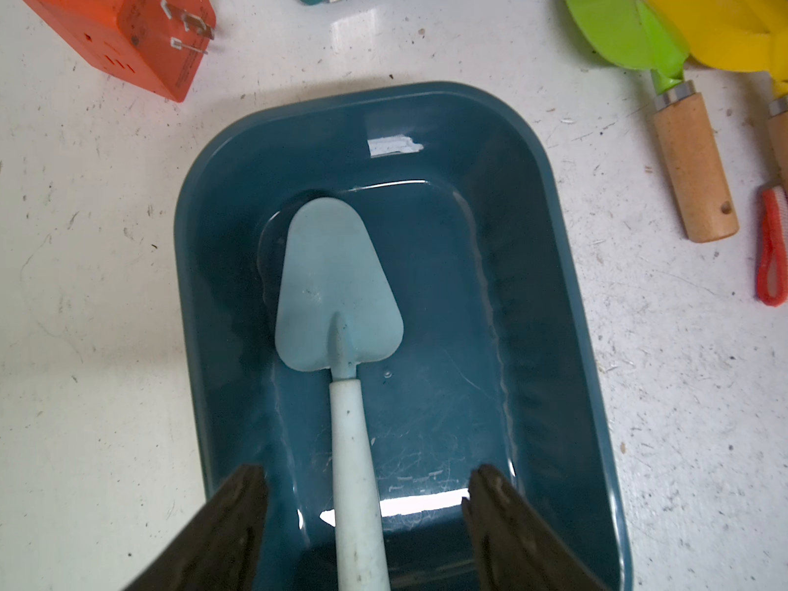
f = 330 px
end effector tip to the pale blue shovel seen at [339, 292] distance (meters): 0.111
